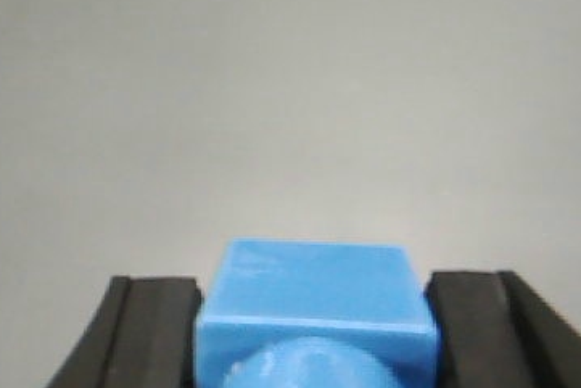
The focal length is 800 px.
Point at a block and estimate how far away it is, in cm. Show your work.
Location: (308, 313)
Opposite edges: (200, 311), (437, 357)
Size in pixels = √((437 − 200)² + (357 − 311)²) = 241 px
Actual size ≈ 3.2 cm
Depth = focal length × actual size / size in pixels = 800 × 3.2 / 241 = 10.6 cm
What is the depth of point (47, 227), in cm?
136.9
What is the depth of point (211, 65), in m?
1.617
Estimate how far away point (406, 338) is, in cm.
10.6
